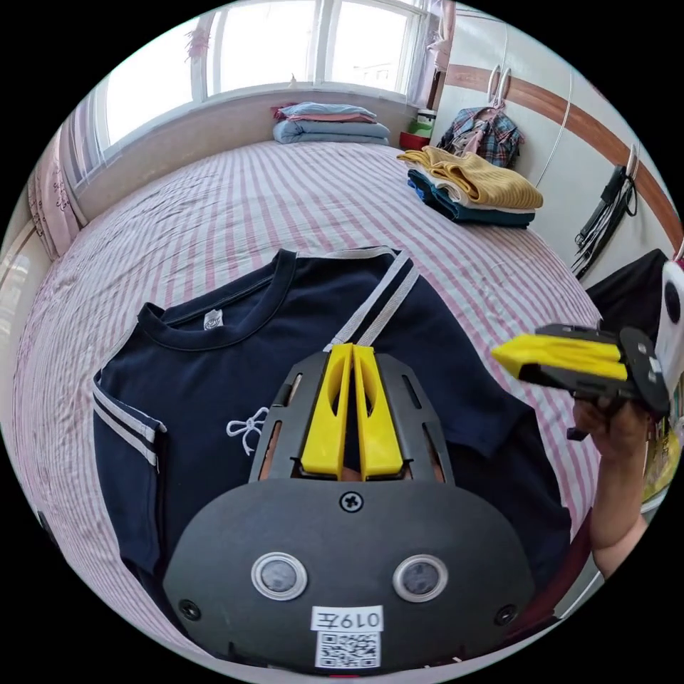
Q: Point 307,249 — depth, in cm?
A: 39.7 cm
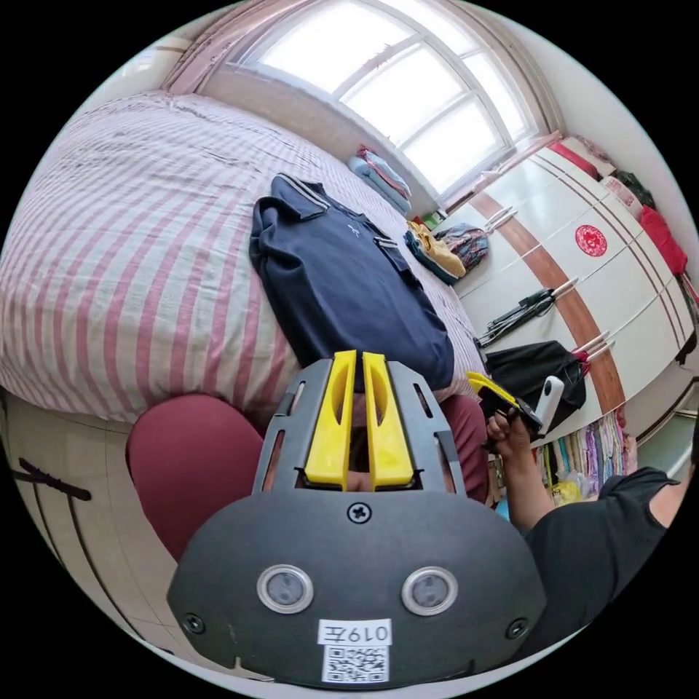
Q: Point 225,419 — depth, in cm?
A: 23.0 cm
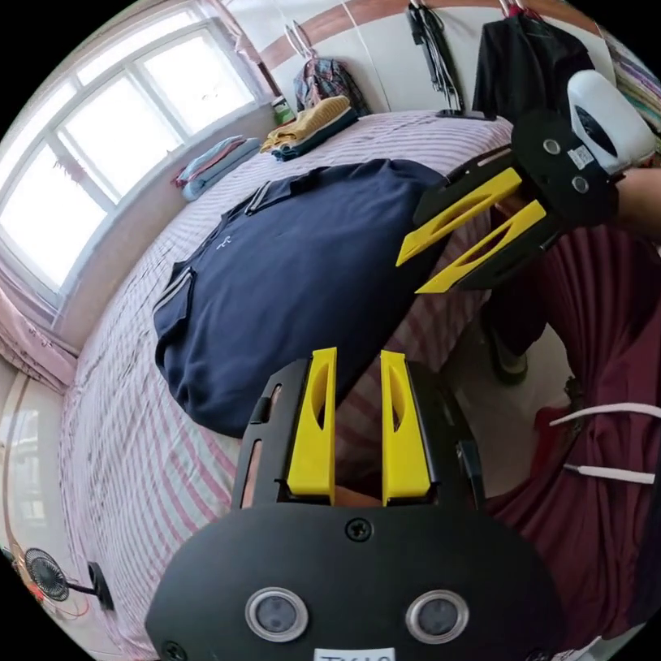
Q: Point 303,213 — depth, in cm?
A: 58.2 cm
